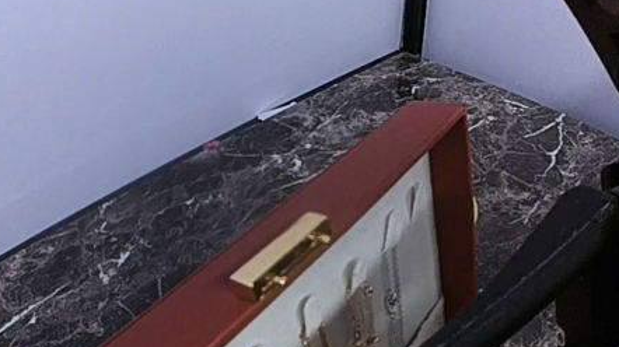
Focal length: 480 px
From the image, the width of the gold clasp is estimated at 1 cm.
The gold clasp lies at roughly 12 cm from the camera.
